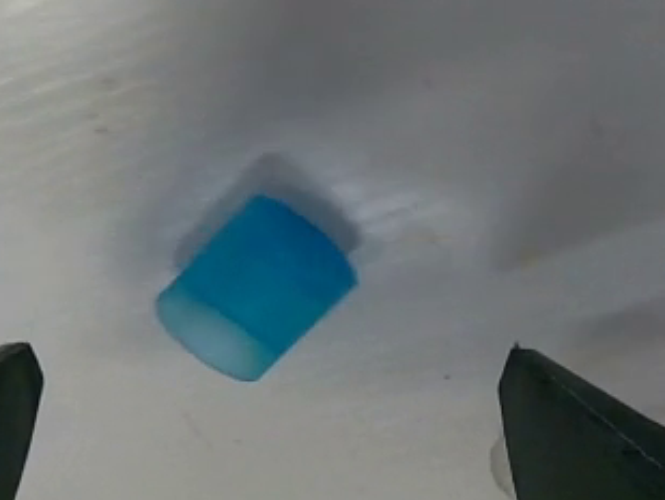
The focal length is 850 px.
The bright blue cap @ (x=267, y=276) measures 3 cm across.
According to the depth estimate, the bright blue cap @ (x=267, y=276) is 16 cm from the camera.
